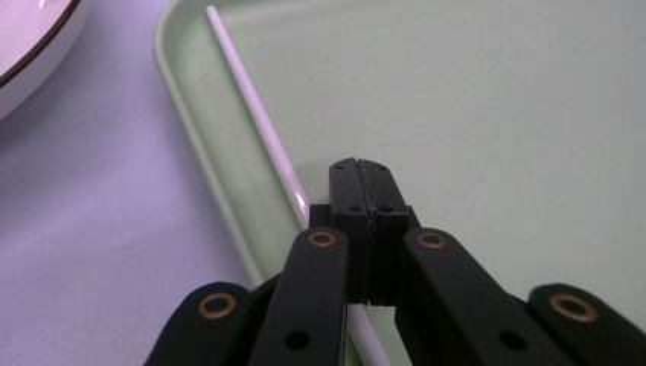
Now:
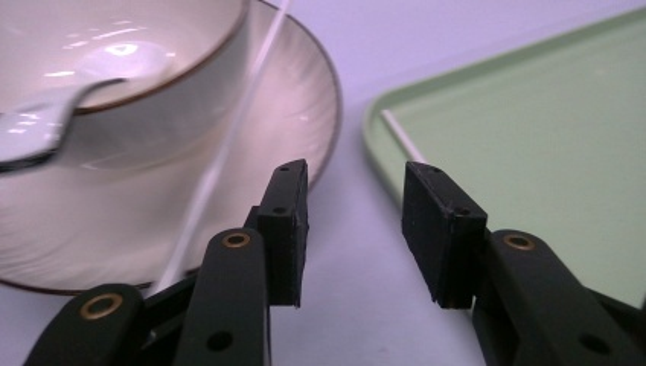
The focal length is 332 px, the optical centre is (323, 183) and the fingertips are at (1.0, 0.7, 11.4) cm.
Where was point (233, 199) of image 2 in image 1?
out of view
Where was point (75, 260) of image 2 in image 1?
out of view
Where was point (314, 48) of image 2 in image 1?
out of view
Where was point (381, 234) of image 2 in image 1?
[165, 188]
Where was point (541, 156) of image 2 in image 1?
[426, 91]
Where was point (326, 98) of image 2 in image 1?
out of view
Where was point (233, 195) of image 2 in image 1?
out of view
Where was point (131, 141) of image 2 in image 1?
out of view
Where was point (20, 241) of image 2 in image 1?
out of view
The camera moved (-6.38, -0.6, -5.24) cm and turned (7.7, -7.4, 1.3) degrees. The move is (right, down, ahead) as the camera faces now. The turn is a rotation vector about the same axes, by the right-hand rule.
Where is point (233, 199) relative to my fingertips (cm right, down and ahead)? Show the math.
Match in image 1: out of view, so can't triangulate
Depth by eye ~ 16.0 cm
Right of the camera = (x - centre x) * depth / focal length = (233 - 323) * 16.0 / 332 = -4.3 cm
Down from the camera = (y - centre y) * depth / focal length = (199 - 183) * 16.0 / 332 = 0.8 cm
From the fingertips = (right, down, depth) - fingertips = (-4.3, 0.8, 16.0) - (1.0, 0.7, 11.4) = (-5.3, 0.1, 4.6) cm
Between the fingers? no
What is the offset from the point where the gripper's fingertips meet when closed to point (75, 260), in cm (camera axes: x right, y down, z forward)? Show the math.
Match in image 1: out of view, so can't triangulate
Depth by eye ~ 13.4 cm
Right of the camera = (x - centre x) * depth / focal length = (75 - 323) * 13.4 / 332 = -10.0 cm
Down from the camera = (y - centre y) * depth / focal length = (260 - 183) * 13.4 / 332 = 3.1 cm
From the fingertips = (right, down, depth) - fingertips = (-10.0, 3.1, 13.4) - (1.0, 0.7, 11.4) = (-11.0, 2.4, 2.0) cm
Between the fingers? no
